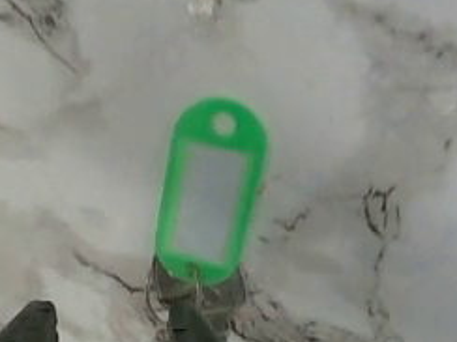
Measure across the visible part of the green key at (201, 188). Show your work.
Real span ≈ 2.2 cm
Edges: (165, 182), (255, 199)
Apparent span = sqrt((255 - 165)^2 + (199 - 182)^2) = 92 px
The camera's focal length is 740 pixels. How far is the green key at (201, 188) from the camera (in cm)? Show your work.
Depth = focal length * real span / apparent span = 740 * 2.2 / 92 = 17.7 cm
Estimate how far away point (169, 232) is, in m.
0.189
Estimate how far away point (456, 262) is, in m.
0.168
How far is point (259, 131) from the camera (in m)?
0.169
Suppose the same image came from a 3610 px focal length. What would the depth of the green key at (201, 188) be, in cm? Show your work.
Depth = focal length * real span / apparent span = 3610 * 2.2 / 92 = 86.3 cm
